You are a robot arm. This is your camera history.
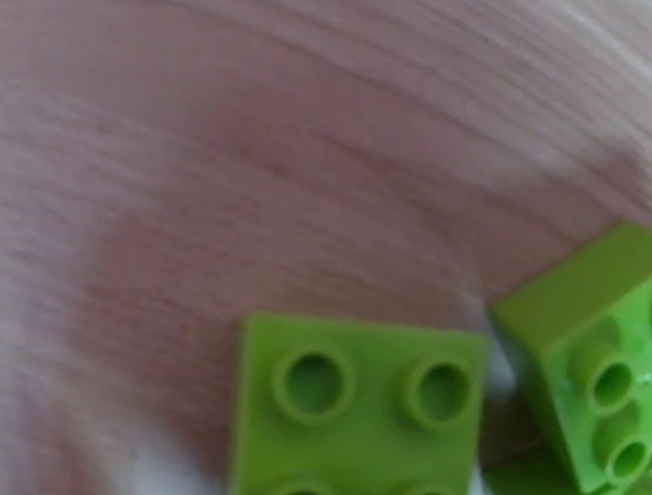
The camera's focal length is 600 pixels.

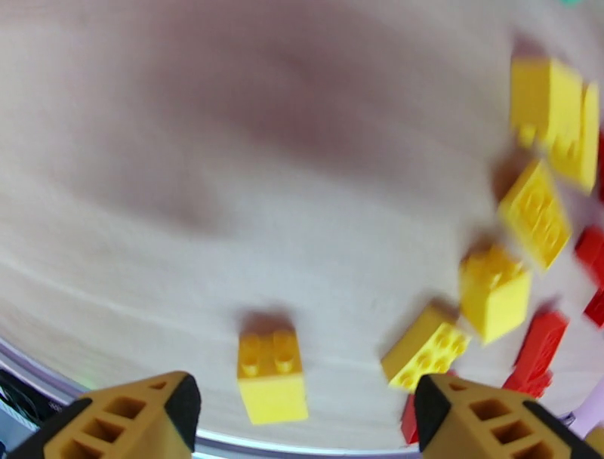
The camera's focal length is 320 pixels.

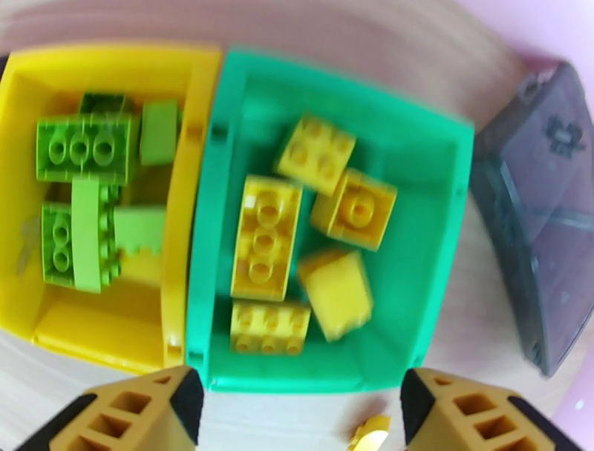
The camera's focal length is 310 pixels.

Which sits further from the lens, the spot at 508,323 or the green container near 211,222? the spot at 508,323
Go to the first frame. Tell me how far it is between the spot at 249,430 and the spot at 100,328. They're about 3 cm apart.
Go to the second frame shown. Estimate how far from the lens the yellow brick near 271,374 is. It's 14 cm away.
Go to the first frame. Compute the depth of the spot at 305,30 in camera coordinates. Approximately 8 cm.
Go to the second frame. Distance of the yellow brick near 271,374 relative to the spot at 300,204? About 8 cm apart.
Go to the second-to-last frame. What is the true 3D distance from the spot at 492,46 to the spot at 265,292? Estimated: 18 cm.
